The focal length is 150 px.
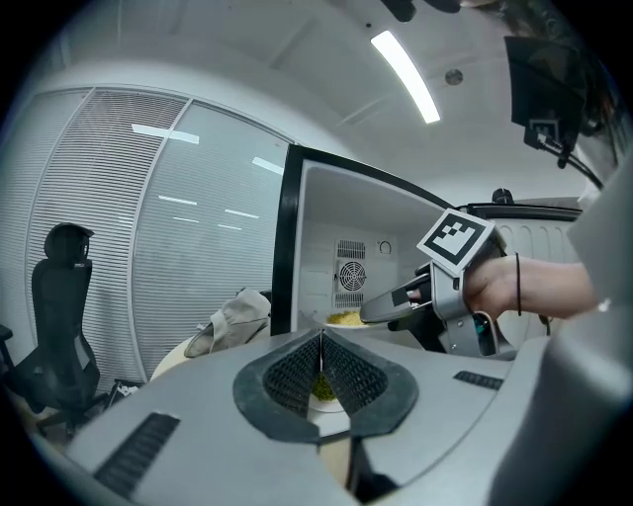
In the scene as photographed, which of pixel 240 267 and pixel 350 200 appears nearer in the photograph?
pixel 350 200

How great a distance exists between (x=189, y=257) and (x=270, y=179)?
2.945ft

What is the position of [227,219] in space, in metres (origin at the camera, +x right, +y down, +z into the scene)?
(-0.655, -0.251, 0.981)

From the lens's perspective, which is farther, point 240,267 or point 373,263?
point 240,267

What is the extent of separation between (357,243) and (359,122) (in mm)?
2701

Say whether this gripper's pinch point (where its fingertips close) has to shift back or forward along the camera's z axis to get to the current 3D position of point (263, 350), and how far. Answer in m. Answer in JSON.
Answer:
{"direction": "back", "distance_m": 0.036}

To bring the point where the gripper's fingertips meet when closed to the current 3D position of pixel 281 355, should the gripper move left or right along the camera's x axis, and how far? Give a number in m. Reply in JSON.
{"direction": "left", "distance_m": 0.027}

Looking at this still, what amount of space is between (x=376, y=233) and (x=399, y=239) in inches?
3.53

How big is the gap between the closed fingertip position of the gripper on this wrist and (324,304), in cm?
28.2

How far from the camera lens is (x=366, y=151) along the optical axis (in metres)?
2.266

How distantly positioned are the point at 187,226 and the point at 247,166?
674 mm

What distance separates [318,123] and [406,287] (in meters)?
2.296

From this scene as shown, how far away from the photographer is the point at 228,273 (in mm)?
975

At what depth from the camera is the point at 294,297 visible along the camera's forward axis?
6.14 inches

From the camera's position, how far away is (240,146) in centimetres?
102.5

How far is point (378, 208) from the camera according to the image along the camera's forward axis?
0.275 m

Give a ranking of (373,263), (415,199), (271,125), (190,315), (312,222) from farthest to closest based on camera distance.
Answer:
1. (271,125)
2. (190,315)
3. (373,263)
4. (312,222)
5. (415,199)

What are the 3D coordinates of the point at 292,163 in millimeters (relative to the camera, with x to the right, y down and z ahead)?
(-32, -112, 166)

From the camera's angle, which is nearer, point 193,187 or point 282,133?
point 193,187

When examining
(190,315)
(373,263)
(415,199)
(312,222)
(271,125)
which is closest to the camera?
(415,199)

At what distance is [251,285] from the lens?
107.4 centimetres

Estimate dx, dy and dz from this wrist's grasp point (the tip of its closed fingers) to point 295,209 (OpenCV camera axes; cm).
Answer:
(-3.4, -10.5, 5.4)

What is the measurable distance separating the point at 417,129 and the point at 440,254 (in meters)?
3.271

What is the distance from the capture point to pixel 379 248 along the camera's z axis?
0.441 m

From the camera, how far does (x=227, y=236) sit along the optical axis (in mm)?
979

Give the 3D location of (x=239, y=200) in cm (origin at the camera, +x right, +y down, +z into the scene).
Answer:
(-59.9, -41.7, 103.6)

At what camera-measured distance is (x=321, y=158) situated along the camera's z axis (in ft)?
0.584
